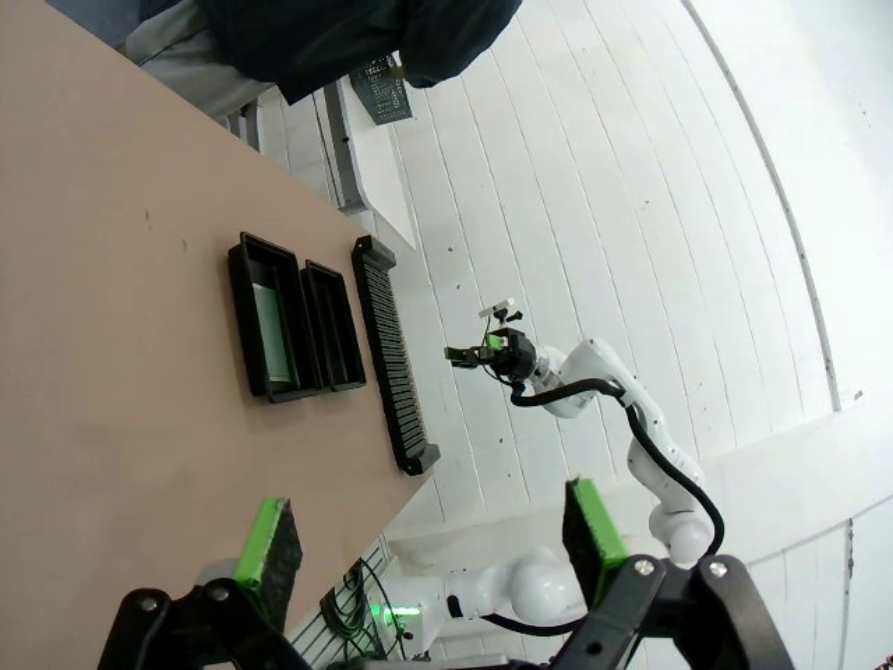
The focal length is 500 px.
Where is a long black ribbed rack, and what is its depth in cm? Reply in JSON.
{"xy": [373, 258], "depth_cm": 102.3}
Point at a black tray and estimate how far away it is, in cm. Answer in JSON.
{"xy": [332, 299], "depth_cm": 76.8}
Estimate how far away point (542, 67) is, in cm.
215.8
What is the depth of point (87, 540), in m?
0.249
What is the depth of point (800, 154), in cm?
185.9
